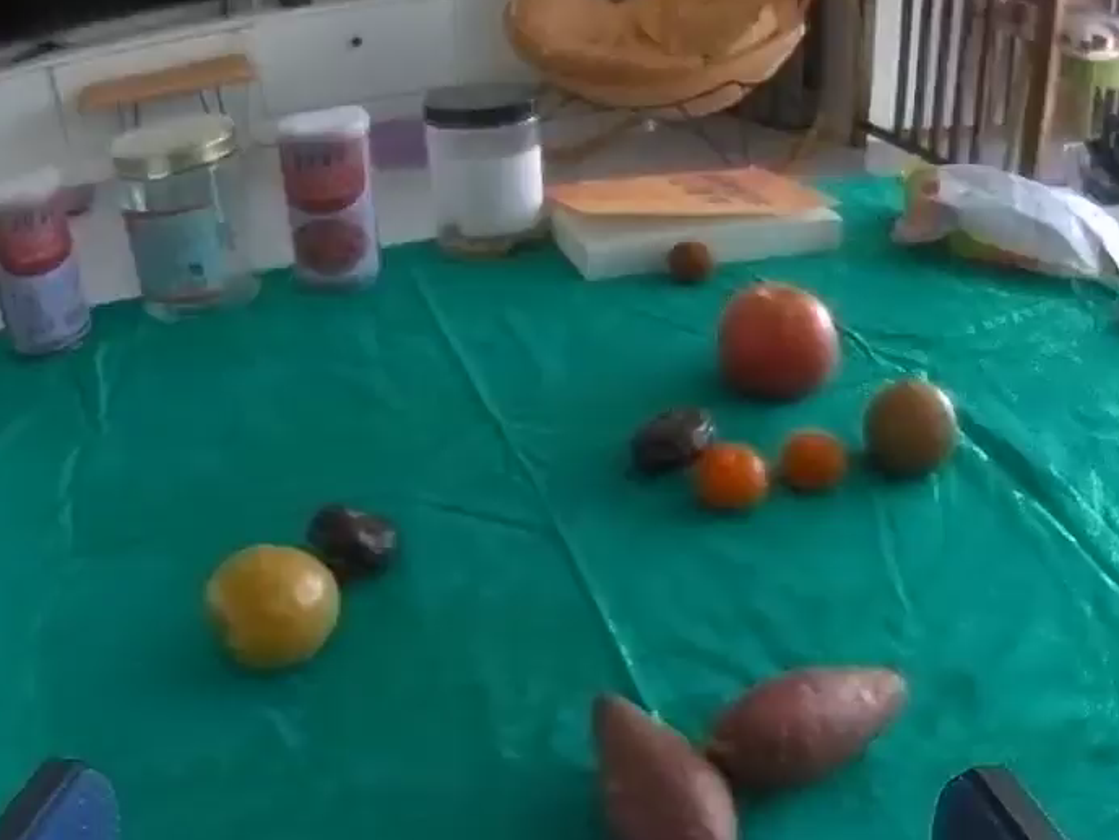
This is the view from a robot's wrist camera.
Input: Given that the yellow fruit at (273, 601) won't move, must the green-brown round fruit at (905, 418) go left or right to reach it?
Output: Left
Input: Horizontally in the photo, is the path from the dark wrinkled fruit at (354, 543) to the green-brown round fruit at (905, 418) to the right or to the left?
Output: Right
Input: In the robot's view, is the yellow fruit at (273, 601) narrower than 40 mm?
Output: No
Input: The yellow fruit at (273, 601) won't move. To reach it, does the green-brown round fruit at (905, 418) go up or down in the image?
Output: Down
